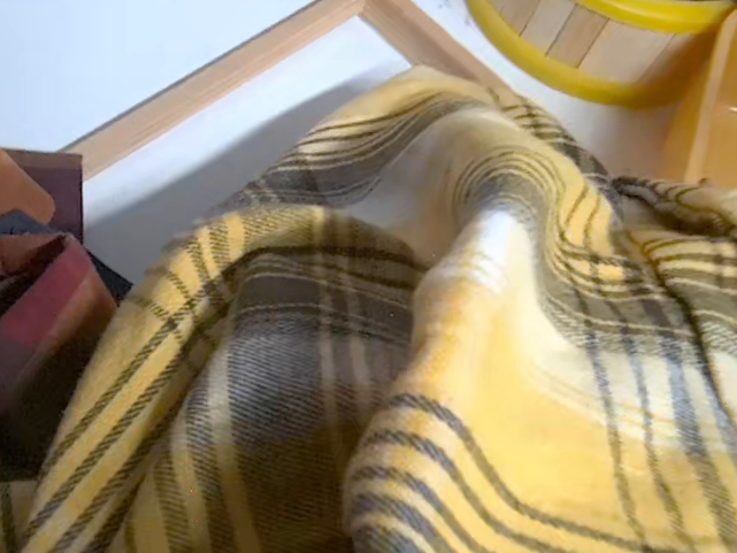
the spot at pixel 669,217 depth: 28.4 cm
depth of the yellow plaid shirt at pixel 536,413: 18.8 cm
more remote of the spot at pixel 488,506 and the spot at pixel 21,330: The spot at pixel 21,330
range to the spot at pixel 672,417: 20.8 cm
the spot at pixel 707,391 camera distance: 21.9 cm
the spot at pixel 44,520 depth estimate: 17.4 cm
